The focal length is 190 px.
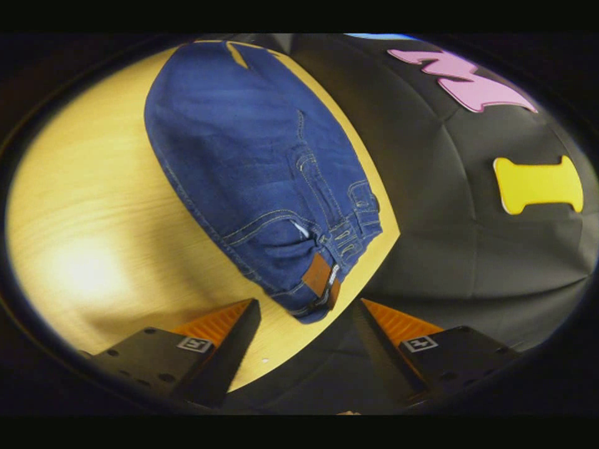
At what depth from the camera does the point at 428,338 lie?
58 millimetres

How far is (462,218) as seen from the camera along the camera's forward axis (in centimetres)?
31.7

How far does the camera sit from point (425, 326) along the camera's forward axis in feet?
0.249

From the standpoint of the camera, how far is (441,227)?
372 mm

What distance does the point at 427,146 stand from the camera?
0.317m

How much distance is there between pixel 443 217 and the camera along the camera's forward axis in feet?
1.179

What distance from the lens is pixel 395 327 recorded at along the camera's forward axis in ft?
0.279

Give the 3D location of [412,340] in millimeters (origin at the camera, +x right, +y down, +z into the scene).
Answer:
(57, 65, 62)

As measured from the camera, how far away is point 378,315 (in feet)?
0.347

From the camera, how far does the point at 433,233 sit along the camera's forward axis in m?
0.393

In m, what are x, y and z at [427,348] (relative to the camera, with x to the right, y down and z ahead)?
(0.060, 0.064, 0.051)
